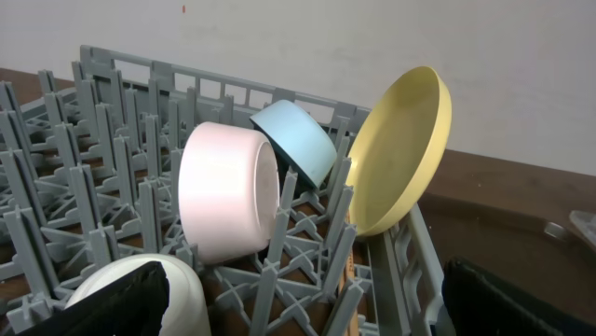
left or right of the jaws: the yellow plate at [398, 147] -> Right.
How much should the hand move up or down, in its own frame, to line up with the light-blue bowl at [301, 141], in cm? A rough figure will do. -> Down 4 cm.
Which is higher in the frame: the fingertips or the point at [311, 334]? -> The fingertips.
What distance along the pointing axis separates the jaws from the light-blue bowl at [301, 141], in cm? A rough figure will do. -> About 23 cm.
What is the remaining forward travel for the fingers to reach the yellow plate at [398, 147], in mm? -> About 237 mm.
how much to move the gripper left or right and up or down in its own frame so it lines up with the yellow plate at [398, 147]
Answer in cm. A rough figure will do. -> Right 11 cm, down 5 cm.
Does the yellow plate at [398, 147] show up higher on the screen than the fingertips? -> Yes.
